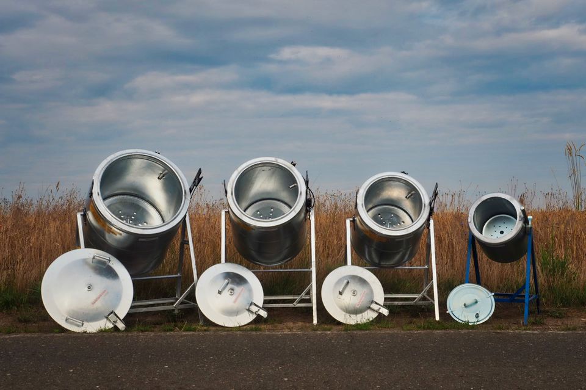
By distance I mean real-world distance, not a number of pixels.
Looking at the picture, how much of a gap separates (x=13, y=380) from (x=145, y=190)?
3.40m

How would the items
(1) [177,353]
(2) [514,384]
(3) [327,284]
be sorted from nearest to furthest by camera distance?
(2) [514,384], (1) [177,353], (3) [327,284]

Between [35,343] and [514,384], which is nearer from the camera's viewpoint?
[514,384]

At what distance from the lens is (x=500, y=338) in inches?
266

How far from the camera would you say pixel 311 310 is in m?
8.78

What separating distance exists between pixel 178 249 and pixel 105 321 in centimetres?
342

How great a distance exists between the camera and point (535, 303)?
932cm

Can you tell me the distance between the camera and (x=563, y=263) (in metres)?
9.76

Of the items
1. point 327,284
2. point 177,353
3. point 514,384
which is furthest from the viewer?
point 327,284

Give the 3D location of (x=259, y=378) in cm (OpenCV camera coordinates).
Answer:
(-27, 147, 517)

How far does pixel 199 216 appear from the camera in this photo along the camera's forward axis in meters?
11.7

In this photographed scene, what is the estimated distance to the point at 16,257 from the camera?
31.9 feet

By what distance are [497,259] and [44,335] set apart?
548 centimetres

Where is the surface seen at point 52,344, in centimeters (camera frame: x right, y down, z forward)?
(-239, 149, 643)

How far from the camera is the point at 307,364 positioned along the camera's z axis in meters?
5.64

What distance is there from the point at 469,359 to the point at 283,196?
3429mm

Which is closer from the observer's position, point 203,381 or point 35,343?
point 203,381

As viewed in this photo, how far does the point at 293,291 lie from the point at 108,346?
137 inches

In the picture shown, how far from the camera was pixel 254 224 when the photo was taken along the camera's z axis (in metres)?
7.27

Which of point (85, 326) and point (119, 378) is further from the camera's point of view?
point (85, 326)

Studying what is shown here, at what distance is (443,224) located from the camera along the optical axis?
11.7m

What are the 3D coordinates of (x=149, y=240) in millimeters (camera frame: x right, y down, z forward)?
(-1630, 521, 7355)

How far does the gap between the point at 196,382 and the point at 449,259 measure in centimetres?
673
